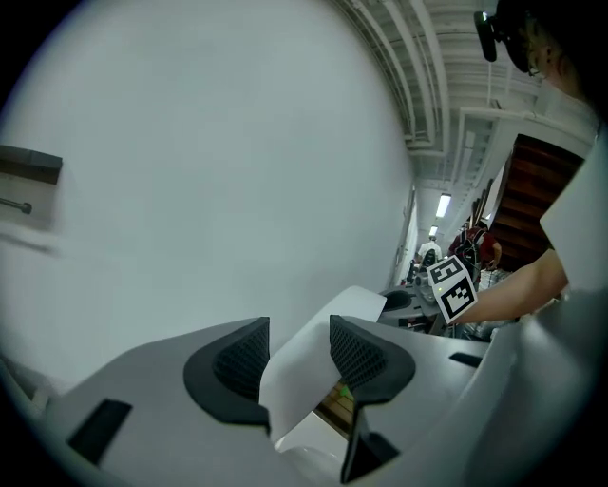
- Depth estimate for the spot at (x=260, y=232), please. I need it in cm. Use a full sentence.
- The spot at (x=260, y=232) has a depth from the camera of 37.8 cm.
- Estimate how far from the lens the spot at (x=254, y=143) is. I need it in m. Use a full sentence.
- From the viewpoint of this photo, the spot at (x=254, y=143) is 0.303 m away.
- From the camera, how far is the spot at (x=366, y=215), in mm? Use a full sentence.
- Looking through the camera, the spot at (x=366, y=215) is about 817 mm away.
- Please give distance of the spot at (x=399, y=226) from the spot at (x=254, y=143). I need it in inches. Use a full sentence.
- The estimated distance from the spot at (x=254, y=143) to the spot at (x=399, y=226) is 75.5 in.
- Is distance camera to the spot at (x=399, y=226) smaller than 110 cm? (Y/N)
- N.
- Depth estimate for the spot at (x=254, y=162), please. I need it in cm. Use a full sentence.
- The spot at (x=254, y=162) sits 31.8 cm from the camera.
